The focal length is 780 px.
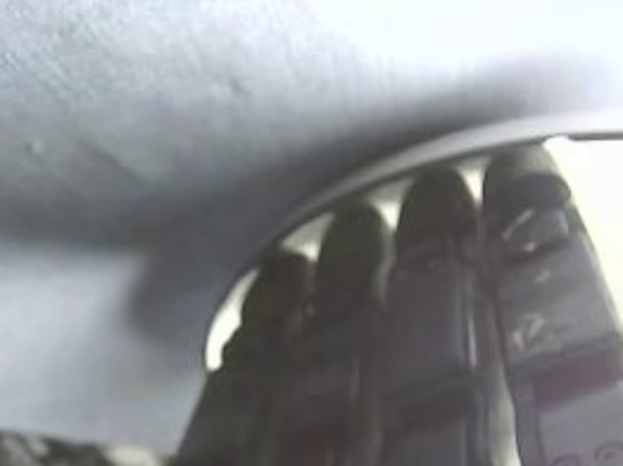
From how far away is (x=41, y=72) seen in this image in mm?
131

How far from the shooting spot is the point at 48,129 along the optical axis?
146 mm

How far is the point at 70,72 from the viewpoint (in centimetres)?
13.3

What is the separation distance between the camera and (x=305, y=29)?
138 mm

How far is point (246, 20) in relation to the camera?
13.3 cm
